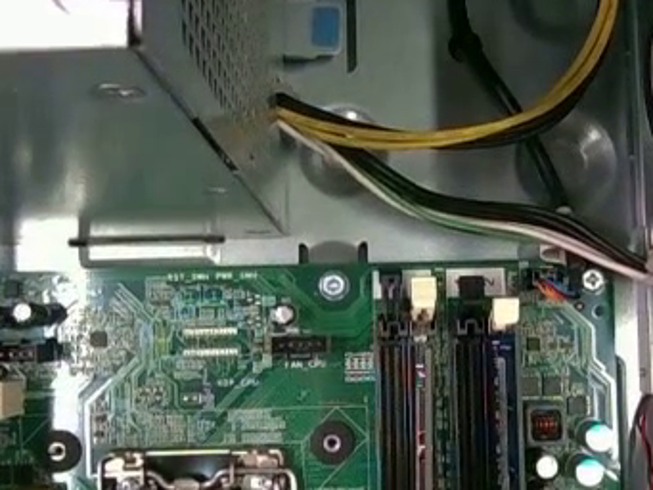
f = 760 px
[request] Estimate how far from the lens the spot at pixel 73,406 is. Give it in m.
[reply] Around 0.211 m.
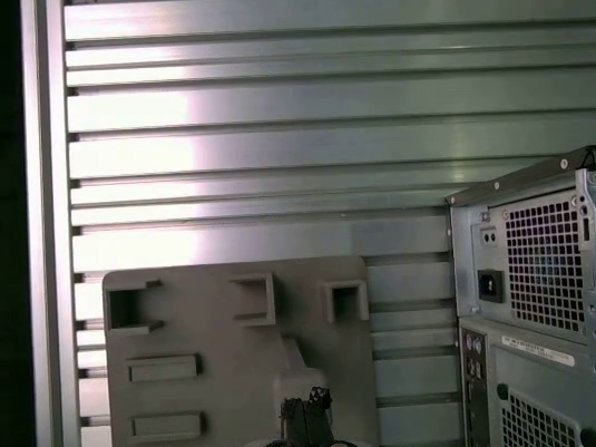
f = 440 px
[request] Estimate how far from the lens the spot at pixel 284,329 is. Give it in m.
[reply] Around 0.360 m.
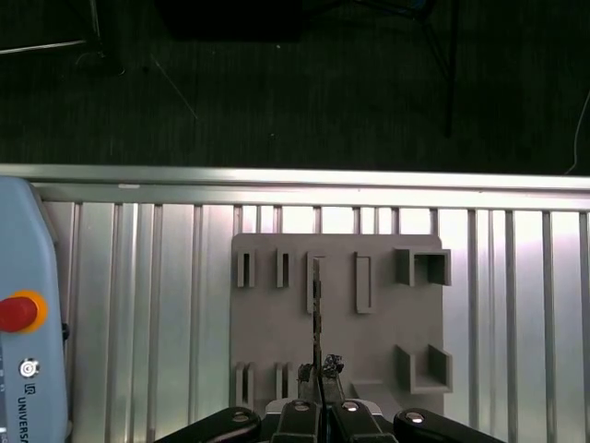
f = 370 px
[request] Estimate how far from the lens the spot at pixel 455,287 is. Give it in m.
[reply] Around 0.366 m.
